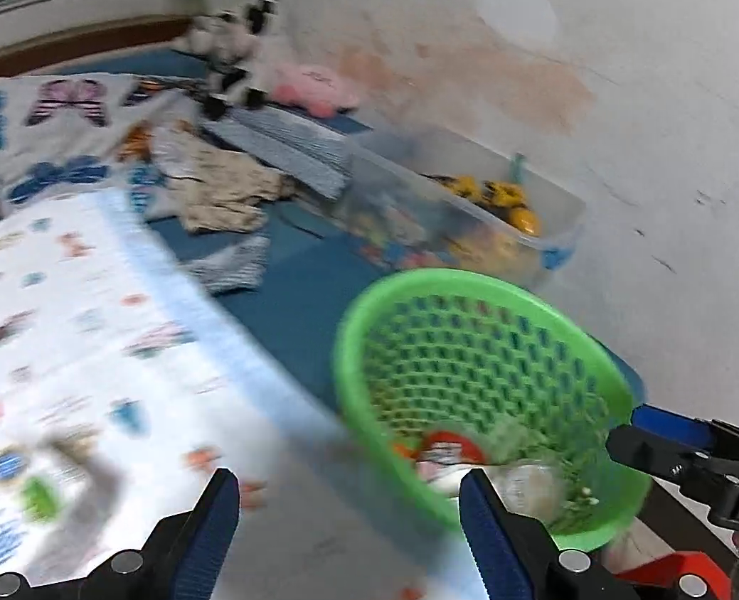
From the point at (x=439, y=161), how far is the blurred packet @ (x=42, y=495)? In centimetres, please.

Approximately 101.3 centimeters

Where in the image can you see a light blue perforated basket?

No light blue perforated basket in this image

Range to the basket @ (x=483, y=345)? In centimetres, please.

Approximately 44.0 centimeters

Give an estimate of the distance between the point at (x=407, y=234) and the point at (x=32, y=464). In centimetres, please.

Approximately 73.0 centimeters

